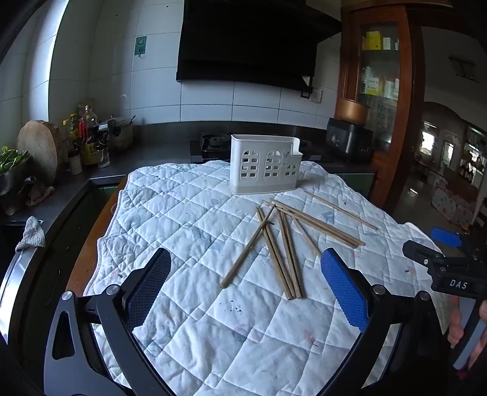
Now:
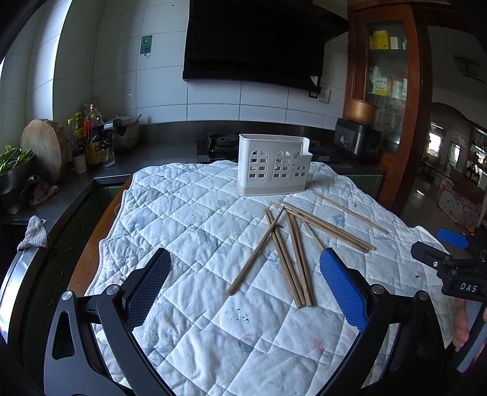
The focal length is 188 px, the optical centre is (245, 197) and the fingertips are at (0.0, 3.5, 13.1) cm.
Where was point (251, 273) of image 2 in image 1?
[243, 267]
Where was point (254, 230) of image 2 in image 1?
[246, 227]
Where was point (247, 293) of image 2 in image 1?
[239, 286]
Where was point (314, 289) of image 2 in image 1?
[303, 282]
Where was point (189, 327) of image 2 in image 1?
[185, 318]
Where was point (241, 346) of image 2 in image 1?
[235, 336]
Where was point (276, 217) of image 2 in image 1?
[267, 214]
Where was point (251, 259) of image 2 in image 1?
[243, 254]
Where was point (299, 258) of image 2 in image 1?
[289, 253]
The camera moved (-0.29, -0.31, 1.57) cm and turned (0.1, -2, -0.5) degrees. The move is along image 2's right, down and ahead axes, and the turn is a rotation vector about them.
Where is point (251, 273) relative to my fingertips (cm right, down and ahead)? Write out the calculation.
In image 1: (243, 267)
Lens distortion: small
Without the rotation = (243, 267) rotated by (-0.1, 2, 0.5) degrees = (249, 267)
Shift in y = 267 - 273 = -6 px, too small to triangulate
Depth by eye: about 26.3 cm
Right of the camera: about 0.8 cm
Down from the camera: about 11.3 cm
From the fingertips = (right, down, depth) - fingertips = (0.8, 11.3, 26.3) - (0.0, 3.5, 13.1) = (0.8, 7.8, 13.2) cm
Between the fingers? no
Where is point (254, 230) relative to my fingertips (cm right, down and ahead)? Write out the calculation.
In image 1: (246, 227)
Lens distortion: small
Without the rotation = (246, 227) rotated by (-0.1, 2, 0.5) degrees = (252, 227)
Shift in y = 227 - 230 = -3 px, too small to triangulate
Depth by eye: about 35.1 cm
Right of the camera = (x - centre x) * depth / focal length = (254 - 245) * 35.1 / 188 = 1.7 cm
Down from the camera = (y - centre y) * depth / focal length = (230 - 197) * 35.1 / 188 = 6.2 cm
From the fingertips = (right, down, depth) - fingertips = (1.7, 6.2, 35.1) - (0.0, 3.5, 13.1) = (1.7, 2.7, 22.0) cm
Between the fingers? no
